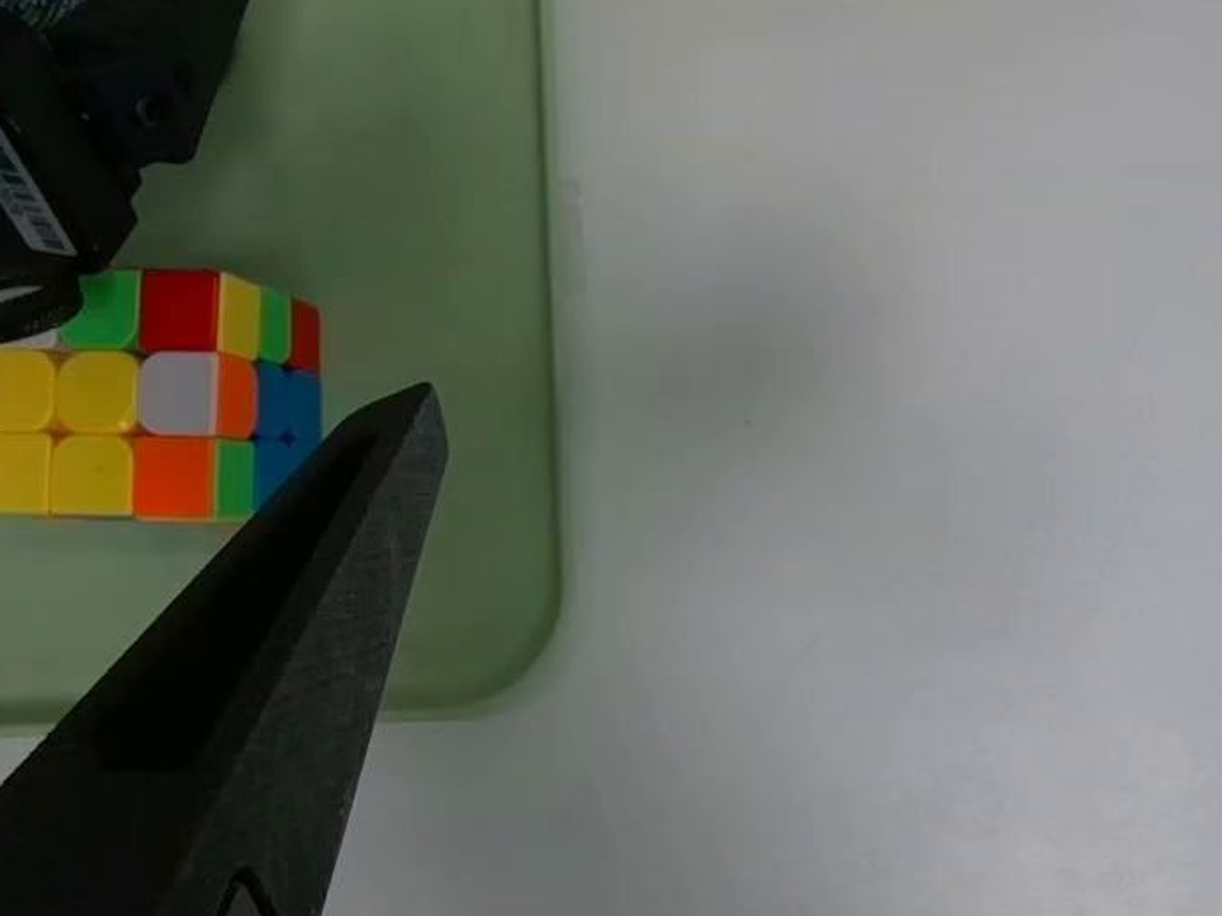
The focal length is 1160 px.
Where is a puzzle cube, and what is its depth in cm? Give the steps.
Location: (152, 406)
Edge pixels: (145, 520), (153, 271)
Size in pixels = √((153 - 145)² + (520 - 271)²) = 249 px
Actual size ≈ 5.5 cm
Distance from the camera = focal length · actual size / size in pixels = 1160 · 5.5 / 249 = 25.6 cm
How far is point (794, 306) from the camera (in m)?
0.311
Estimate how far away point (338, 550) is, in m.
0.091
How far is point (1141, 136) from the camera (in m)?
0.313
